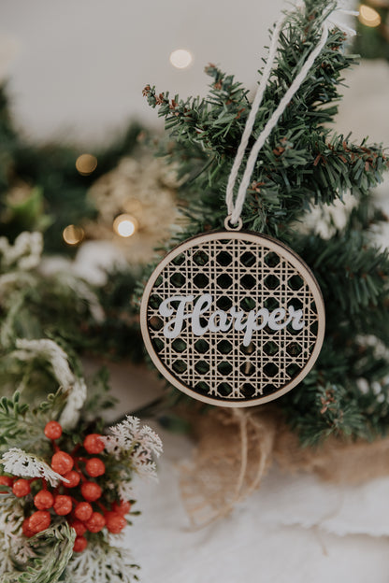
Query: Could you tell me the width of the wooden circular frame?
(A) 8.3 cm
(B) 17.1 cm
(C) 35.1 cm
(D) 4.0 cm
Result: (A)
Query: How wide is the round wooden ornament from the gripper's point of view?
(A) 32.0 cm
(B) 20.7 cm
(C) 8.7 cm
(D) 13.4 cm
Result: (C)
Query: How long is the white acrylic name, as best you can tell?
(A) 11.6 cm
(B) 3.9 cm
(C) 6.8 cm
Result: (C)
Query: The white acrylic name — depth?
(A) 16.5 cm
(B) 122.5 cm
(C) 62.8 cm
(D) 32.2 cm
Result: (D)
